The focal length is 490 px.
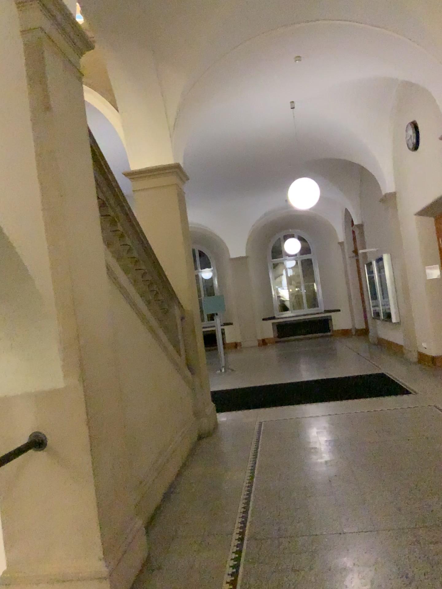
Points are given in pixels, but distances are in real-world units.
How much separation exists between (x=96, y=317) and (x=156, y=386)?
189cm

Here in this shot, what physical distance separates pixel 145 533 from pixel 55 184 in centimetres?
233

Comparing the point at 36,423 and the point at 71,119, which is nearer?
the point at 36,423

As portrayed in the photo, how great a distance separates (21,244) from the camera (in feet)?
7.58

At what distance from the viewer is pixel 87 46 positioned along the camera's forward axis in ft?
10.2

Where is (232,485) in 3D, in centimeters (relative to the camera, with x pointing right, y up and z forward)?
(10, -162, 402)

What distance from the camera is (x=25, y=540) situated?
2.51m

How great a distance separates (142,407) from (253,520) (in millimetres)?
1233

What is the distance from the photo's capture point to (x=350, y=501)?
3.43m

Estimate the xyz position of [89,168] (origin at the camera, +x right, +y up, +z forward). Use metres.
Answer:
(-0.81, 0.75, 3.06)

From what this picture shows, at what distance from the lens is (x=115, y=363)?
3.22 meters

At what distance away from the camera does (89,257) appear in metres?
2.82

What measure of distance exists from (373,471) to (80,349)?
8.63 ft

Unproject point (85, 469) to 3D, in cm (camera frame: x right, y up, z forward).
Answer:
(-68, -92, 248)

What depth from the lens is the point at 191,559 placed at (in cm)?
292

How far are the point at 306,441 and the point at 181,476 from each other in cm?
134

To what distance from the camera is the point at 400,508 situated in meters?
3.23

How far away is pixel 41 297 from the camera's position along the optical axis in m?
2.45

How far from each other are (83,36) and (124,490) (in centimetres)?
276
